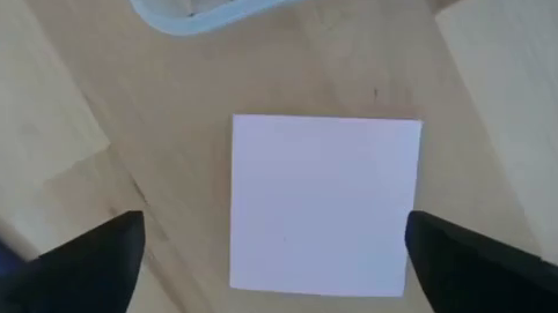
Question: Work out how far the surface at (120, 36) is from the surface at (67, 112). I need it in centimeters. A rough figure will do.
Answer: 4 cm

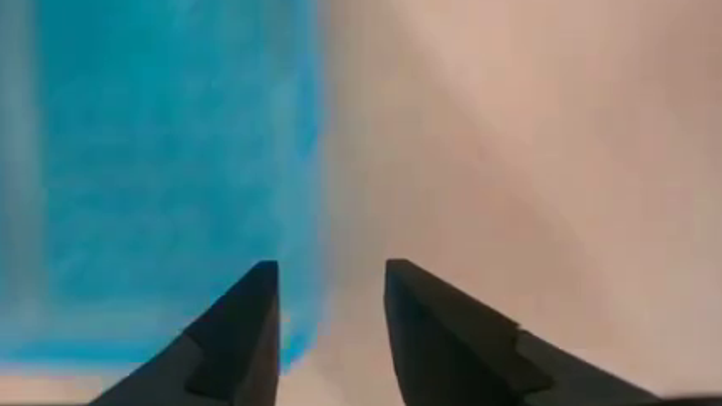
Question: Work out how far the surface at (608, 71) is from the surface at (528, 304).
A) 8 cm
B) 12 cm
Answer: A

